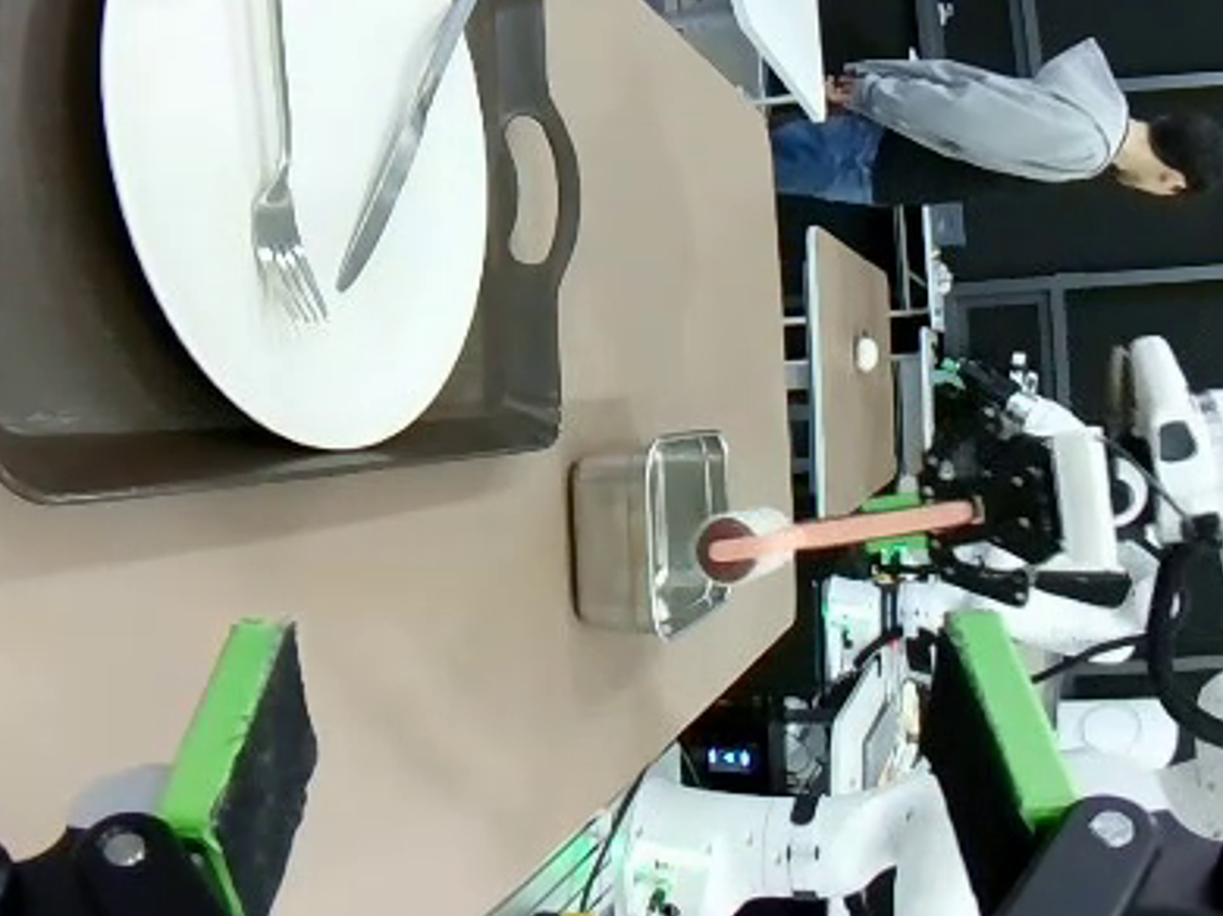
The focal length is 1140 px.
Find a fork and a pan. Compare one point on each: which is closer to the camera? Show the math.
Fork: at (274, 29), depth: about 41.0 cm
Pan: at (625, 541), depth: about 66.3 cm
Depths: 41.0 < 66.3
Closer to the camera: fork
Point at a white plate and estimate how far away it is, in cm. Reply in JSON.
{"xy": [174, 92], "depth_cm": 36.1}
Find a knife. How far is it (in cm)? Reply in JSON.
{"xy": [418, 123], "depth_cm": 50.5}
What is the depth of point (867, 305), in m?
2.729
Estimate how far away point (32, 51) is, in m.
0.313
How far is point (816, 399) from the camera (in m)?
2.126
